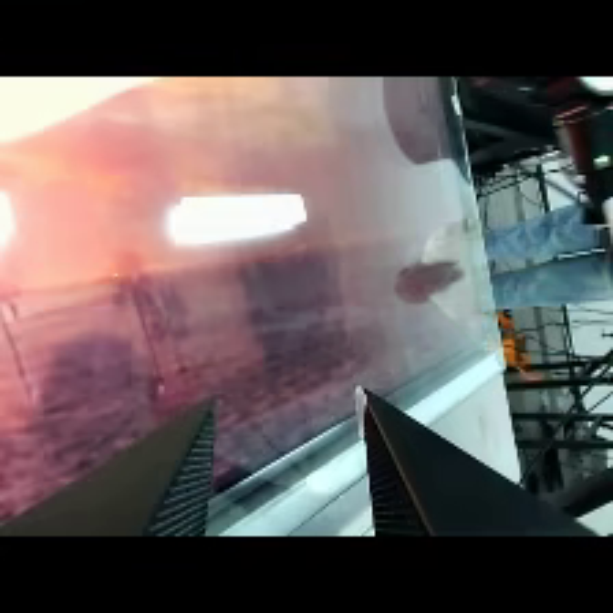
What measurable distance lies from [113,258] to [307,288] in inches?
10.44

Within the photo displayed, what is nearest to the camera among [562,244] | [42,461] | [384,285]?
[42,461]

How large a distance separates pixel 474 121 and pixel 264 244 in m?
1.362

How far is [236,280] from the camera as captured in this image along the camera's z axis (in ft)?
2.026

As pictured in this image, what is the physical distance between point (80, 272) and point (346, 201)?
0.411 metres

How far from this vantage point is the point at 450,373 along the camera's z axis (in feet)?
3.370

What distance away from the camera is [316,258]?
73.5 cm

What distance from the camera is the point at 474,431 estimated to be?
3.545 feet

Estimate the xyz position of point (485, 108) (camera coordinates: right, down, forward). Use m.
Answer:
(0.562, -0.588, 1.847)

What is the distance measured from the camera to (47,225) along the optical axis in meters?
0.456

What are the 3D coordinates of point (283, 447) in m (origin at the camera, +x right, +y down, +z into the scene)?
(-0.003, 0.130, 0.653)

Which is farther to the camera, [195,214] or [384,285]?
[384,285]

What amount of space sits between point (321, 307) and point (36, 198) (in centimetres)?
36.0

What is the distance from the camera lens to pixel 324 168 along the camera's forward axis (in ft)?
2.523

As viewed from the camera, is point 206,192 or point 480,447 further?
point 480,447

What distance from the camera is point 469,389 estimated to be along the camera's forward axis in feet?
3.533

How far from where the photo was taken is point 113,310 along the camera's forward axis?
0.495 metres

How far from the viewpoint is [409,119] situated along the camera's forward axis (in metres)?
0.983

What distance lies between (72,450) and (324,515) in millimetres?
330

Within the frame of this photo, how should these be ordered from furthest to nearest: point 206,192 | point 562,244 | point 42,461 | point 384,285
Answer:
point 562,244, point 384,285, point 206,192, point 42,461

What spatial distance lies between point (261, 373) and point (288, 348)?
0.173 feet

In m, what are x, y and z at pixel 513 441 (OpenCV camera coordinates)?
(0.427, 0.235, 1.235)

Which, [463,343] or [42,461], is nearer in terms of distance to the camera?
[42,461]
